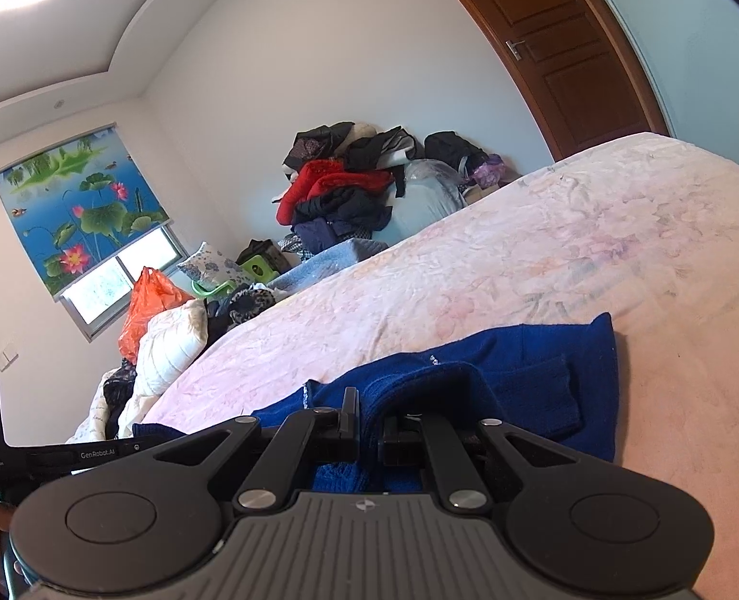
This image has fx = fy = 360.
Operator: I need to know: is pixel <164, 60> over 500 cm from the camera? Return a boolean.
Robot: false
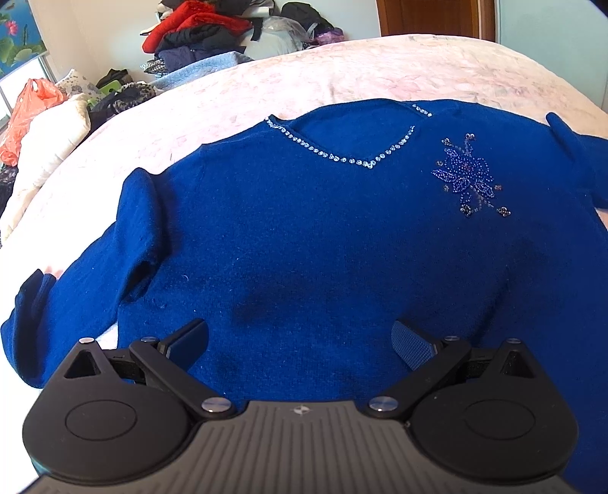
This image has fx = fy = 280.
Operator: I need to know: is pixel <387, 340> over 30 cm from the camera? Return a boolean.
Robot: false
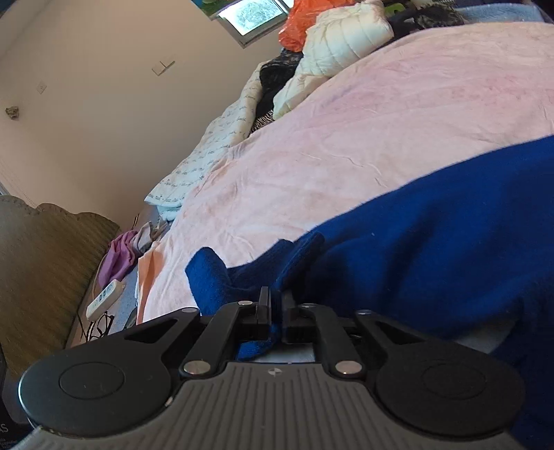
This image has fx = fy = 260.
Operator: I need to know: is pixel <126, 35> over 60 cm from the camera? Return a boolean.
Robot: true
